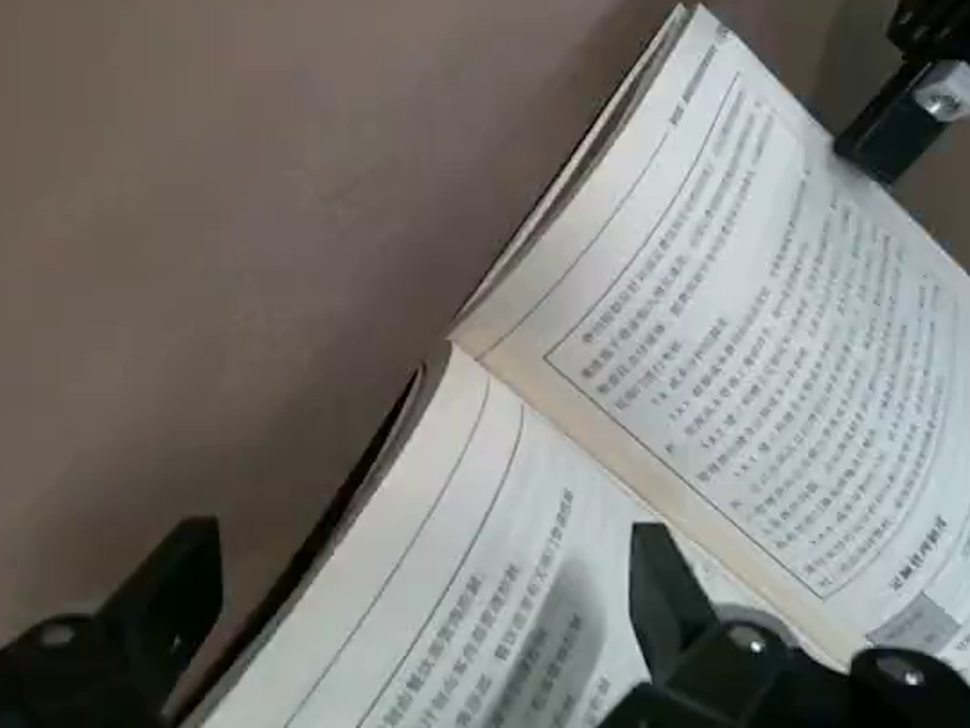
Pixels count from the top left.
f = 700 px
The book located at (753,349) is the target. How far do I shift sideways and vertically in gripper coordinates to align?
The alignment correction needed for the book located at (753,349) in the gripper's frame is 9.0 cm right and 3.2 cm up.
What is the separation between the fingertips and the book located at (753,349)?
From the fingertips, the distance to the book located at (753,349) comes to 10.8 cm.
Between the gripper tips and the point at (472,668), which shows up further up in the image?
In the image, the gripper tips appear further up.
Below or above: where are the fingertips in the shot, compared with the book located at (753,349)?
In the shot, the fingertips are below the book located at (753,349).
